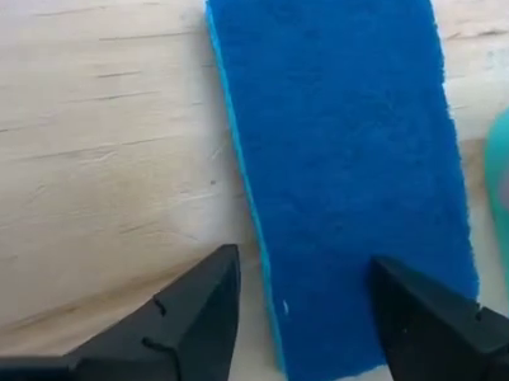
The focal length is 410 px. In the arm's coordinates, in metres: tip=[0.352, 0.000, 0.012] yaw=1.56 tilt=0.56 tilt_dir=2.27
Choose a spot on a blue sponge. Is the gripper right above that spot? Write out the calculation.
Blue sponge: at (328, 41)
Spot straight below the gripper: (302, 271)
Error right in the picture ≈ 0.004 m
Error up in the picture ≈ 0.059 m
Picture right, in the arm's axes = (cos(yaw), sin(yaw)) = (cos(1.56), sin(1.56)) = (0.011, 1.000)
Picture up, in the arm's axes = (-sin(yaw), cos(yaw)) = (-1.000, 0.011)
Move = error right × picture right + error up × picture up = 0.004 × (0.011, 1.000) + 0.059 × (-1.000, 0.011) = (-0.059, 0.005) m
New position = tip + move = (0.352, 0.000) + (-0.059, 0.005) = (0.293, 0.005) m
Length of the move = √((-0.059)² + 0.005²) = 0.059 m
Lined up (within 0.02 m)? 0.059 ≥ 0.02, so no
